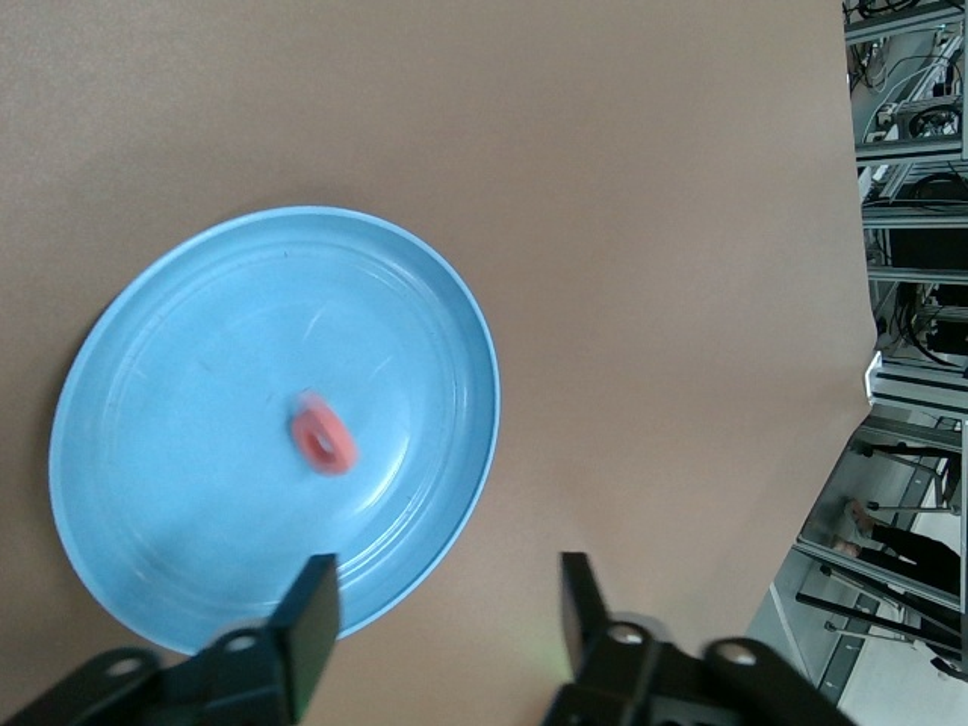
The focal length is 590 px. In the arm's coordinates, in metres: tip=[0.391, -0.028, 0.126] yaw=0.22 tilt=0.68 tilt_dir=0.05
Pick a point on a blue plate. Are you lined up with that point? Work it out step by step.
Blue plate: at (183, 604)
Going straight down, the gripper lands at: (279, 450)
Gap right in the image ≈ -0.048 m
Gap up in the image ≈ -0.051 m
Image right, in the arm's axes = (cos(yaw), sin(yaw)) = (cos(0.22), sin(0.22)) = (0.976, 0.218)
Image up, in the arm's axes = (-sin(yaw), cos(yaw)) = (-0.218, 0.976)
Move = gap right × image right + gap up × image up = -0.048 × (0.976, 0.218) + (-0.051) × (-0.218, 0.976) = (-0.036, -0.060) m
Target = tip + move = (0.391, -0.028) + (-0.036, -0.060) = (0.355, -0.088) m
Distance to move = √((-0.036)² + (-0.060)²) = 0.070 m
Lined up (within 0.02 m)? 0.070 ≥ 0.02, so no
